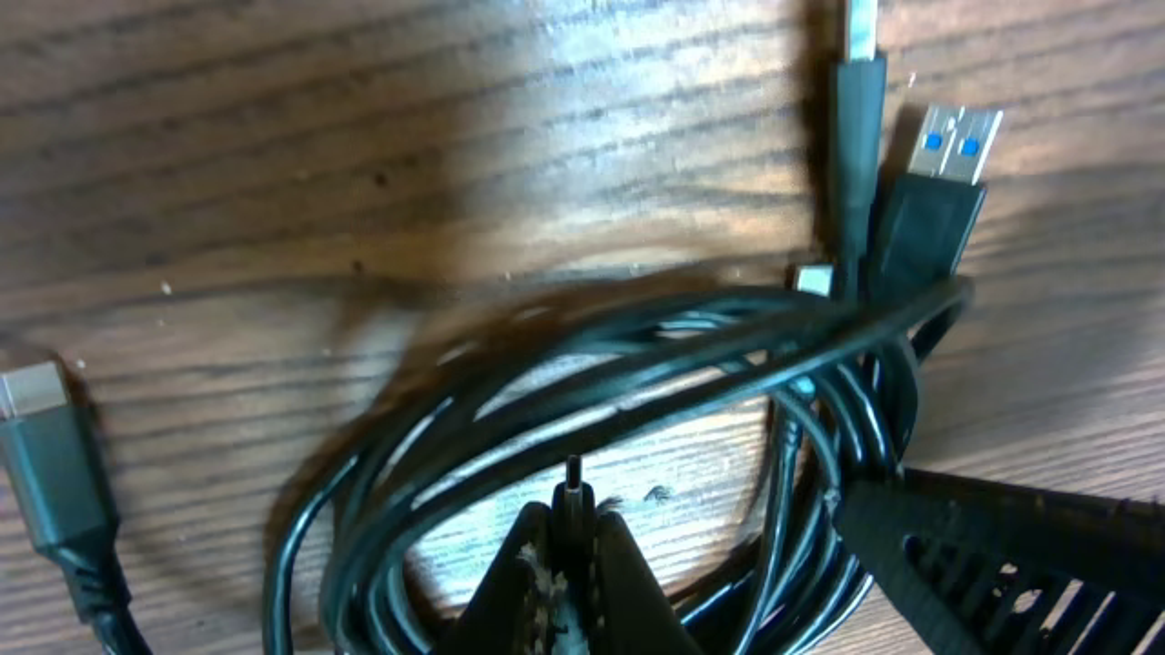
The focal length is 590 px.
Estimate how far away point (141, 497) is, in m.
0.108
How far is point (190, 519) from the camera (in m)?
0.112
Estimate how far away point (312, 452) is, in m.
0.112
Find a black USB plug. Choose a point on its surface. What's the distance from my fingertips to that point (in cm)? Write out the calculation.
Where the fingertips would meet: pixel (578, 537), depth ≈ 9.5 cm
Black USB plug: pixel (929, 217), depth ≈ 11.4 cm
Forward = object depth − fingertip depth = 11.4 − 9.5 = 1.9 cm
Right of the fingertips ≈ 6.8 cm
Down from the fingertips ≈ -5.5 cm
Total distance = √(forward² + right² + down²) = √(1.9² + 6.8² + (-5.5)²) = 8.9 cm
